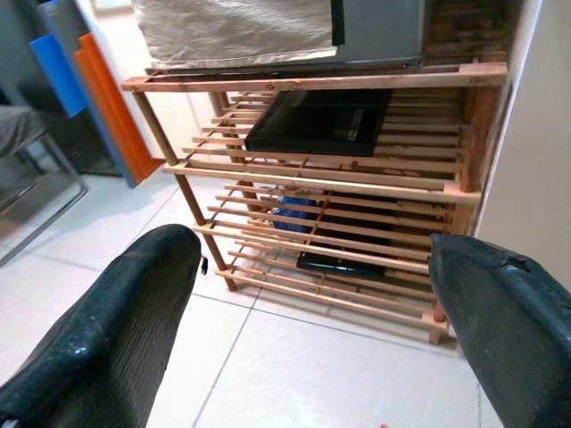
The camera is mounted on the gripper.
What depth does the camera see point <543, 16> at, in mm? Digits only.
313
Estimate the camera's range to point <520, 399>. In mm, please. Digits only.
68
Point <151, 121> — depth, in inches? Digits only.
27.7
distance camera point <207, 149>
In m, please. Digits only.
0.771
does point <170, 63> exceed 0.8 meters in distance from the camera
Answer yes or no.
No.
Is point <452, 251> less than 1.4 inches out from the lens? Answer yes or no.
No.
